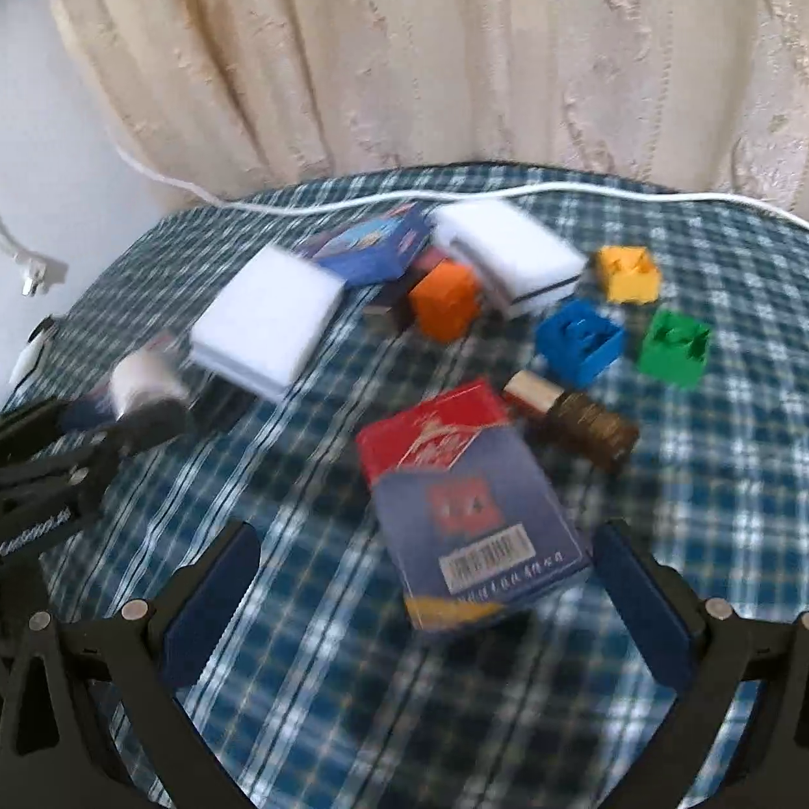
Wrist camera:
Looking at the brown bottle, how wide is it?
1: 2cm
2: 1cm
-> 1
Hey, which is nearer the camera, the brown bottle or the white sponge block at (258, 335)?
1: the brown bottle
2: the white sponge block
-> 1
how far away is the white rectangular foam block at (525, 268) from the camera in this shot
1: 28cm
2: 19cm
-> 2
